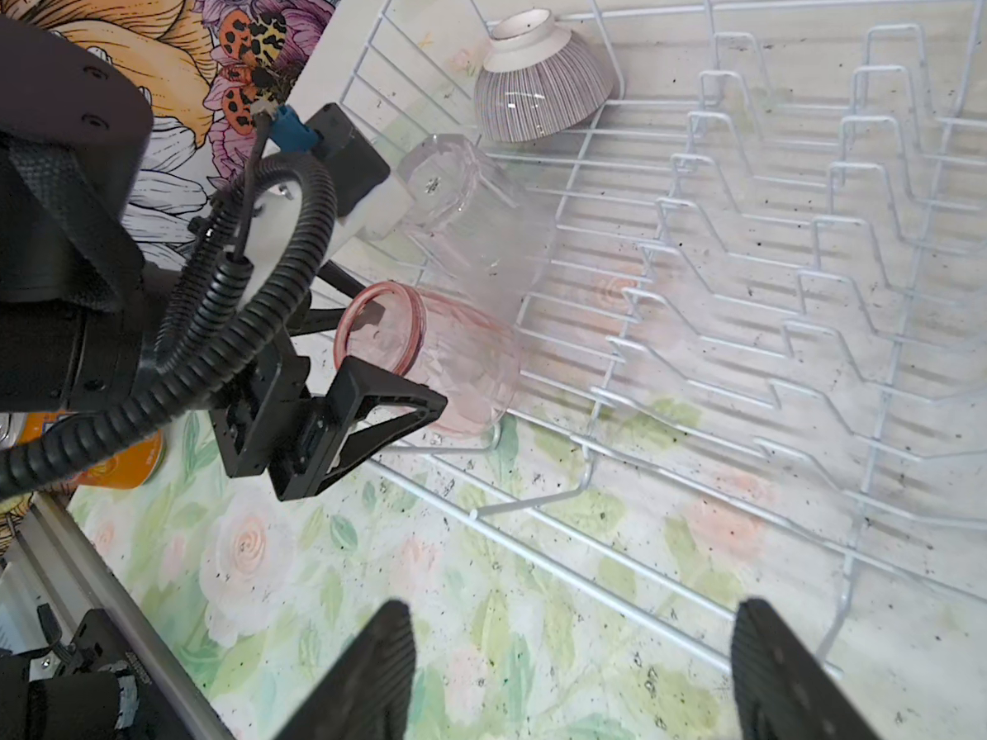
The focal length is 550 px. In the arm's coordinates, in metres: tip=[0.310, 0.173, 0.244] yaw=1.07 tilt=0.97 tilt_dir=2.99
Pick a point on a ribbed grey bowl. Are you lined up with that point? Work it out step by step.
Ribbed grey bowl: pixel (534, 100)
Where the gripper would land if lowered vertically: (766, 594)
Offset right in the picture ≈ -0.108 m
Offset up in the picture ≈ 0.297 m
Picture right, in the arm's axes = (cos(yaw), sin(yaw)) = (cos(1.07), sin(1.07)) = (0.480, 0.877)
Picture up, in the arm's axes = (-sin(yaw), cos(yaw)) = (-0.877, 0.480)
Move = offset right × picture right + offset up × picture up = -0.108 × (0.480, 0.877) + 0.297 × (-0.877, 0.480) = (-0.312, 0.048) m
Goal = tip + move = (0.310, 0.173) + (-0.312, 0.048) = (-0.002, 0.221) m
Length of the move = √((-0.312)² + 0.048²) = 0.316 m
Lined up (within 0.02 m)? 0.316 ≥ 0.02, so no
